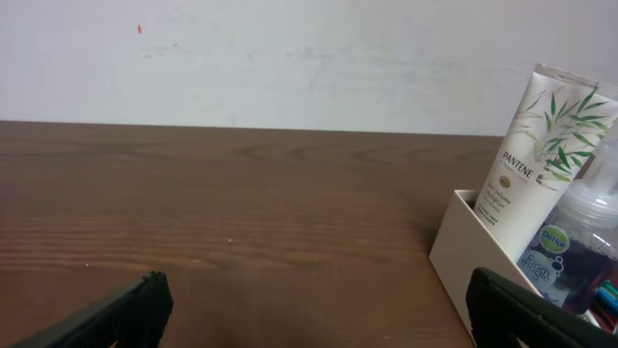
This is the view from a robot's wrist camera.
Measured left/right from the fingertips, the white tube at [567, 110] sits 175 mm to the right.
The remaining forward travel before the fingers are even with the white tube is 139 mm.
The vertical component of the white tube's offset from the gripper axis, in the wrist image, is 19 mm up.
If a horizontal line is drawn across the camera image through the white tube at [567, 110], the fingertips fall below it.
